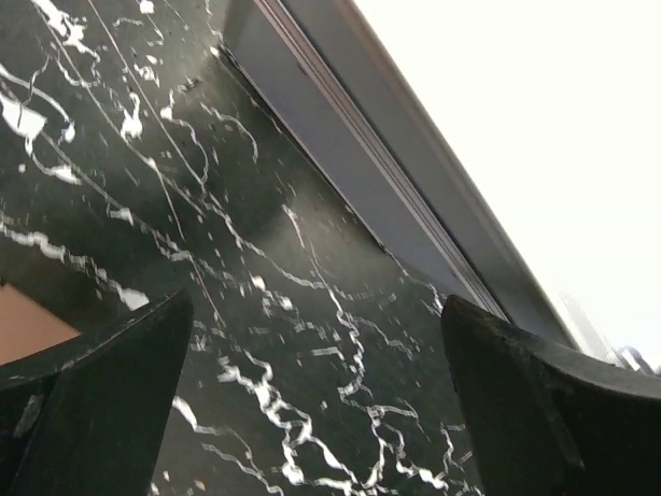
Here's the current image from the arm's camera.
From the camera's viewpoint, is the spot at pixel x=50, y=53 closer in than the spot at pixel x=367, y=401?
yep
Which is further off, the spot at pixel x=501, y=420 or the spot at pixel x=445, y=374?
the spot at pixel x=445, y=374
What's the distance to the spot at pixel x=11, y=200 from the camera position?
20.4 centimeters
